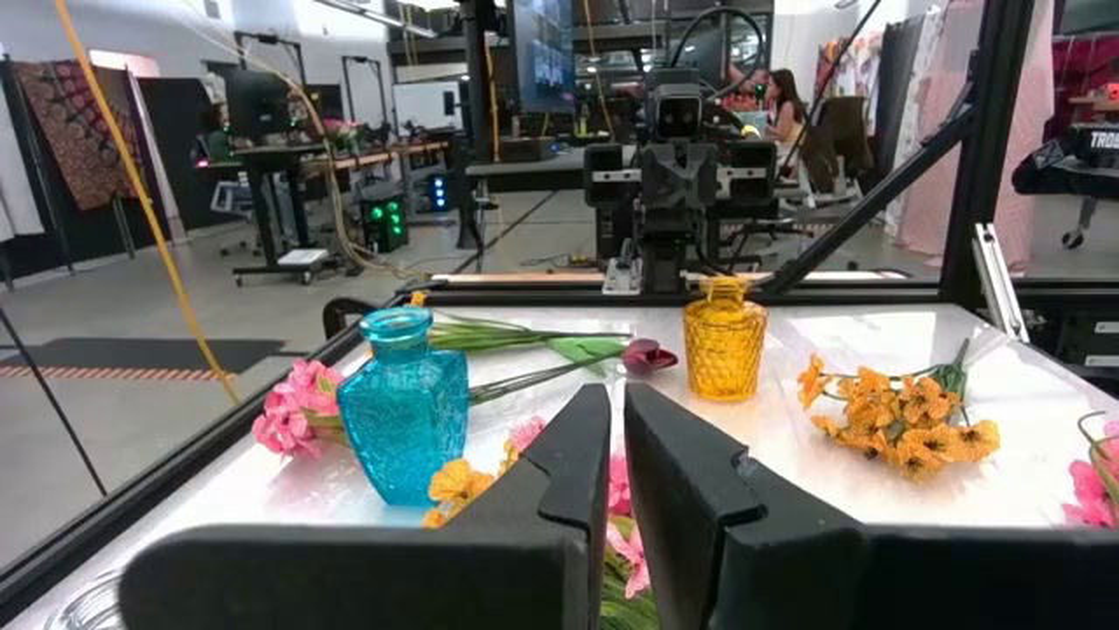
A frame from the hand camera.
Taking its longest dimension, the amber vase measures about 106 millimeters.
The estimated width of the amber vase is 65 millimeters.
The picture puts the amber vase at a depth of 479 millimeters.
